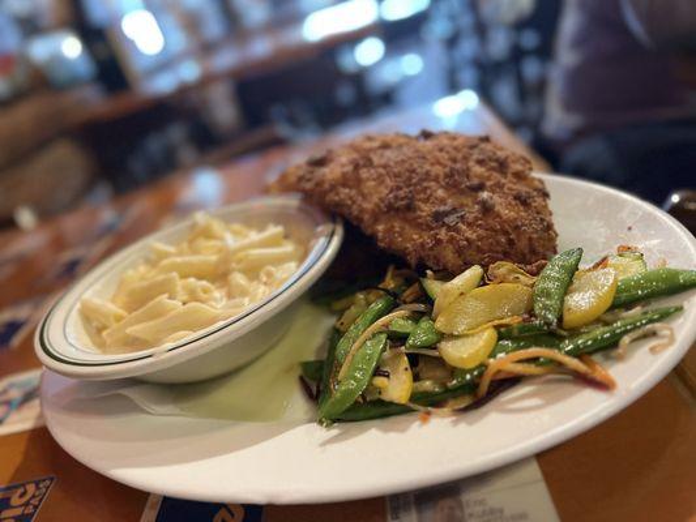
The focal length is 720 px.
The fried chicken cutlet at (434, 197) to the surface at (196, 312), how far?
Best guess: 13 cm.
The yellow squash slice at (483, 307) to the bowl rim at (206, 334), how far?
Best guess: 12 cm.
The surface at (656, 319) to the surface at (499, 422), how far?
Best guess: 7 cm.
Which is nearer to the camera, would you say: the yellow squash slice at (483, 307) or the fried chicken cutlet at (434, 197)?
The yellow squash slice, I think.
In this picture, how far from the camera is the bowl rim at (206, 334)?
Around 32 cm.
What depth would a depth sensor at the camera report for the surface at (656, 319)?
Its depth is about 28 cm.
